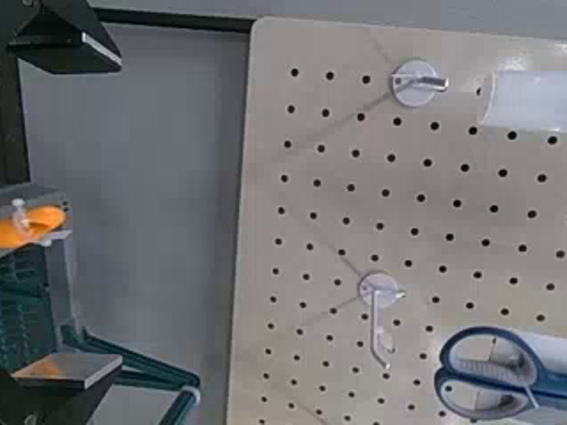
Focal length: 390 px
sensor-to-pixel (87, 310) distance = 47.3 centimeters
camera range to pixel (174, 45) = 36.1 centimeters
depth reading for pixel (140, 243) = 42.9 centimeters
depth of pixel (348, 333) = 35.5 centimeters
range pixel (87, 310) to pixel (397, 165) = 39.8 centimeters
